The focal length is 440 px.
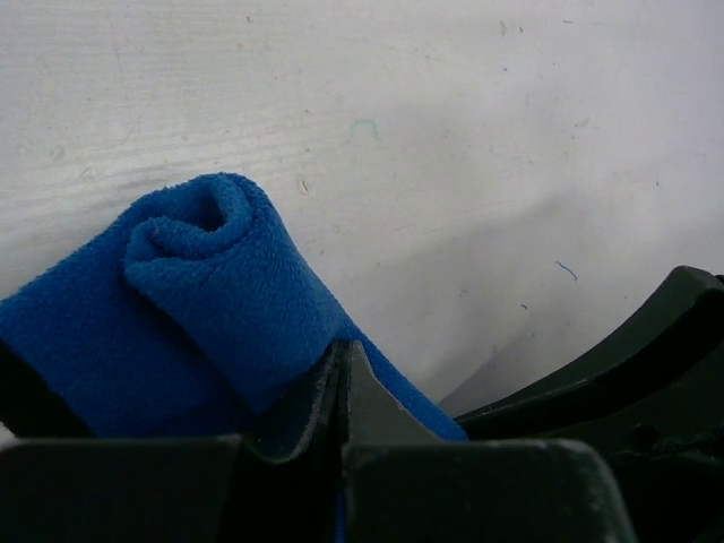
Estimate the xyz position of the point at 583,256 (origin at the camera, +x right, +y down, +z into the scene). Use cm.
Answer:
(12.8, -1.1, 26.3)

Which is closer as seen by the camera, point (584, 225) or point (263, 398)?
point (263, 398)

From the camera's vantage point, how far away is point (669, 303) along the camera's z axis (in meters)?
0.15

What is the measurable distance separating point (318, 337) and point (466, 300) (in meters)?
0.10

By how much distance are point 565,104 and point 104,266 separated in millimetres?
249

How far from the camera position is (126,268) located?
3.99 inches

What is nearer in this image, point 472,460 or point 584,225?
point 472,460

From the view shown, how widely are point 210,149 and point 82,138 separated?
3.4 centimetres

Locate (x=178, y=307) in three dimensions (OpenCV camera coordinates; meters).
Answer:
(-0.044, 0.007, 0.101)

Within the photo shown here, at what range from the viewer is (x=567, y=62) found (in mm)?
252

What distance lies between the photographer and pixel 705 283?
0.14 meters

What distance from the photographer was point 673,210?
0.34m

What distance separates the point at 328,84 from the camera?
16.2 cm

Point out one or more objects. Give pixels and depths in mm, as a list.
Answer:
- roll (192,306): 101 mm

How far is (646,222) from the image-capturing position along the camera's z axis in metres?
0.31

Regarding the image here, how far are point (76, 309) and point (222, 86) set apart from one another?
0.264 feet

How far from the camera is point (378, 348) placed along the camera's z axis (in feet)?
0.53

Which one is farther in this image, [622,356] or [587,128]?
[587,128]
